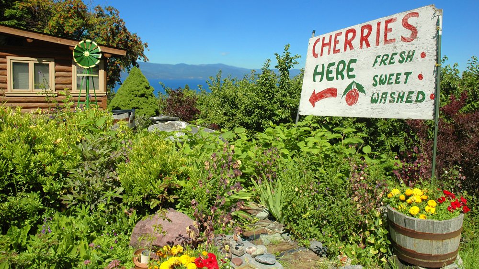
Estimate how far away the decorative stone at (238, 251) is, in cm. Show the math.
Endpoints: (230, 250), (245, 250)
True size ≈ 15.1 cm
Size in the image = 245 - 230 = 15 px
Focal length ≈ 340 px
Depth = focal length · true size / size in the image = 340 · 15.1 / 15 = 342.3 cm
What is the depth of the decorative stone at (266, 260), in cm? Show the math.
Endpoints: (254, 258), (276, 260)
True size ≈ 21.3 cm
Size in the image = √((276 - 254)² + (260 - 258)²) = 22 px
Depth = focal length · true size / size in the image = 340 · 21.3 / 22 = 329.2 cm
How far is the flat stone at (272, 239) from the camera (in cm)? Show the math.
Endpoints: (261, 240), (282, 237)
True size ≈ 24.5 cm
Size in the image = √((282 - 261)² + (240 - 237)²) = 21 px
Depth = focal length · true size / size in the image = 340 · 24.5 / 21 = 396.7 cm
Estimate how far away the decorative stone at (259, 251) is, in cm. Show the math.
Endpoints: (250, 254), (267, 249)
True size ≈ 17.6 cm
Size in the image = √((267 - 250)² + (254 - 249)²) = 18 px
Depth = focal length · true size / size in the image = 340 · 17.6 / 18 = 332.4 cm
